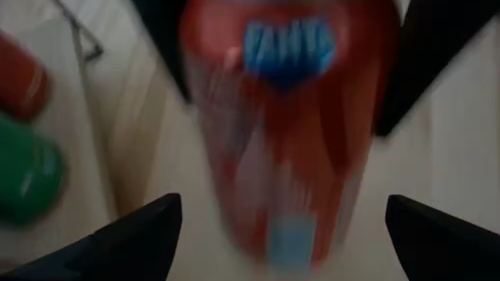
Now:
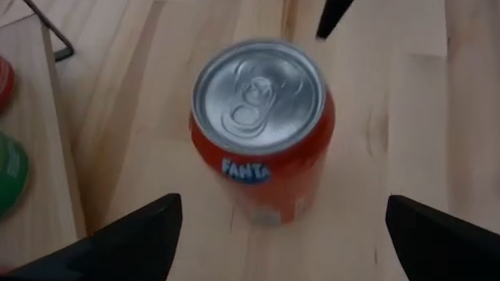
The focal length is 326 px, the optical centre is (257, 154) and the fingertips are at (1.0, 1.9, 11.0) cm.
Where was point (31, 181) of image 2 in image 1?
[66, 180]
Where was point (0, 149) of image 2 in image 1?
[36, 148]
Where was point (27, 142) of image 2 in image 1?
[61, 141]
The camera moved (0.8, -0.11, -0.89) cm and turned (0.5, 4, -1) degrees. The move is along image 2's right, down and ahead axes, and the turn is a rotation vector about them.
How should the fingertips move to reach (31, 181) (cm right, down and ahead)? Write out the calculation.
Match in image 1: (66, 180)
Lens distortion: small
Corrected for the turn = (66, 180) rotated by (-0.5, -4, 1) degrees = (33, 180)
Parallax in x = 33 - 31 = 2 px, too small to triangulate
Estimated depth: about 21.6 cm
Right of the camera: about -15.2 cm
Down from the camera: about 1.8 cm
From the fingertips = (right, down, depth) - fingertips = (-15.2, 1.8, 21.6) - (1.0, 1.9, 11.0) = (-16.2, -0.1, 10.6) cm
Would closing now pinch that exact spot? no
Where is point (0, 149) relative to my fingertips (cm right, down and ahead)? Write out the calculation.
Match in image 1: (36, 148)
Lens distortion: small
Corrected for the turn = (36, 148) rotated by (-0.5, -4, 1) degrees = (1, 146)
Parallax in y = 146 - 149 = -3 px, too small to triangulate
Estimated depth: about 19.4 cm
Right of the camera: about -15.6 cm
Down from the camera: about -0.3 cm
From the fingertips = (right, down, depth) - fingertips = (-15.6, -0.3, 19.4) - (1.0, 1.9, 11.0) = (-16.6, -2.2, 8.4) cm
Would closing now pinch that exact spot? no
